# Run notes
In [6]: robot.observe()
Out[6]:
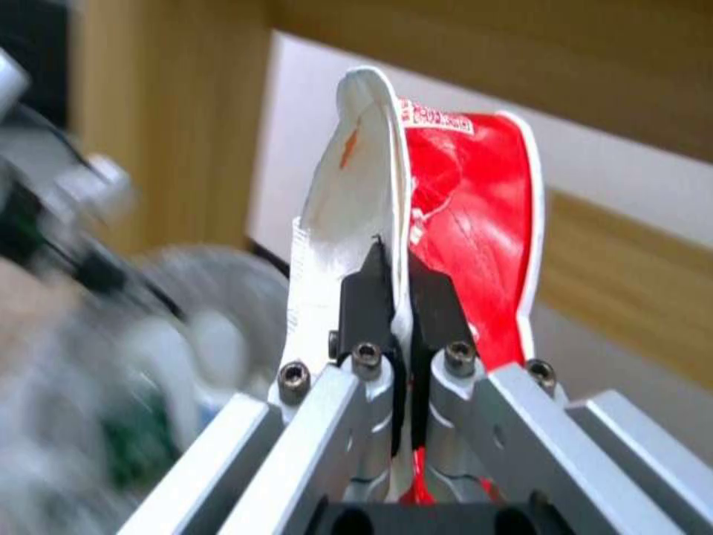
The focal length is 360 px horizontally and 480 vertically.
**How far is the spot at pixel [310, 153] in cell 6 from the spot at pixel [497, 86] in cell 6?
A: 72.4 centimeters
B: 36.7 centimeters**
A

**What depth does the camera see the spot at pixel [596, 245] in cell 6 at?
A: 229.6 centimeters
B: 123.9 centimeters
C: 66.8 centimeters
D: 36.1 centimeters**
D

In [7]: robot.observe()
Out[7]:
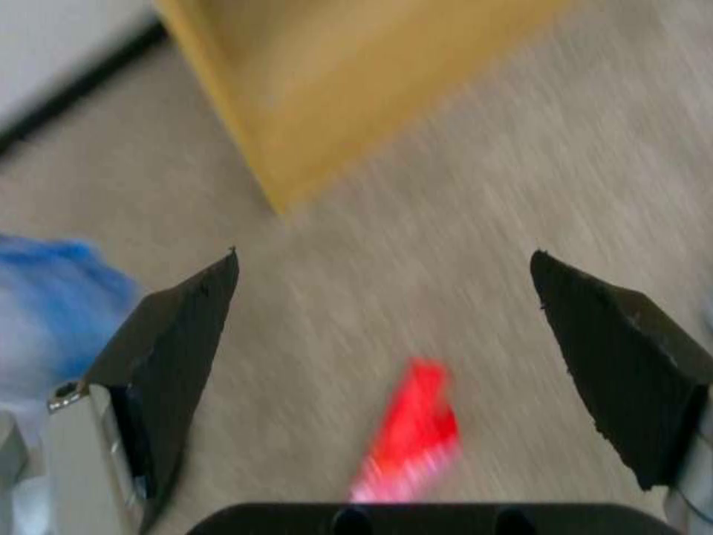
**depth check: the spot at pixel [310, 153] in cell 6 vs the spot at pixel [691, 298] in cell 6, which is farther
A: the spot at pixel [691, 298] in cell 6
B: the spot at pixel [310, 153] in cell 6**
B

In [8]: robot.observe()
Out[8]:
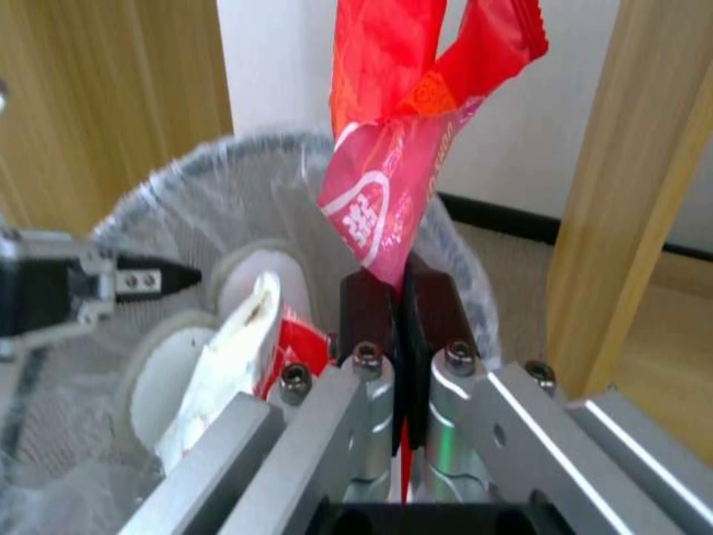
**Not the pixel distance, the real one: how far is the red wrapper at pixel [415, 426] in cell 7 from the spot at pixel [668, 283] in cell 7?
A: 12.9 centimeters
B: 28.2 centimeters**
B

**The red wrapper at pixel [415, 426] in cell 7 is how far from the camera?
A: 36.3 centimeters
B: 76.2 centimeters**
A

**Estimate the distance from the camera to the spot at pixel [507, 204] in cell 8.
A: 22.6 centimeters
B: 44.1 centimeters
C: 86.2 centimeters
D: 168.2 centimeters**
C

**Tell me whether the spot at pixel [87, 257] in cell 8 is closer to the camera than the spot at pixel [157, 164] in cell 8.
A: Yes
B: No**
A

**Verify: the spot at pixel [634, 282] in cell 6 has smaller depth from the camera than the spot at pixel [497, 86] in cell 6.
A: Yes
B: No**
A

